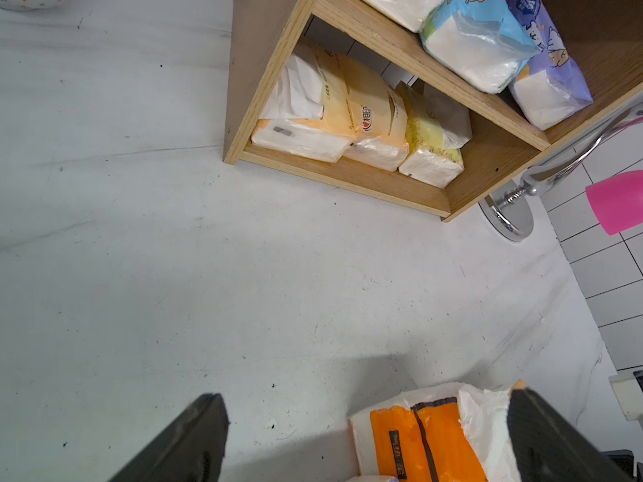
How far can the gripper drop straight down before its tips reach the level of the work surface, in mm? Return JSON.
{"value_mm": 175}
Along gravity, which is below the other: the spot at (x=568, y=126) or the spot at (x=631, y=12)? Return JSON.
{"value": "spot at (x=568, y=126)"}
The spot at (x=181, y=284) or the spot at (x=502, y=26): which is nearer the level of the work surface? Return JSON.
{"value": "spot at (x=181, y=284)"}
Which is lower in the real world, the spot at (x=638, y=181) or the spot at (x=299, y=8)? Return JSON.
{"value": "spot at (x=299, y=8)"}
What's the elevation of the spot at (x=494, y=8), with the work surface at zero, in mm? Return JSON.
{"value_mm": 219}
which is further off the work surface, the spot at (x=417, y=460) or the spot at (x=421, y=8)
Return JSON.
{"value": "spot at (x=421, y=8)"}
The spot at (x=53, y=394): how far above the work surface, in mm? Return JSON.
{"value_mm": 0}
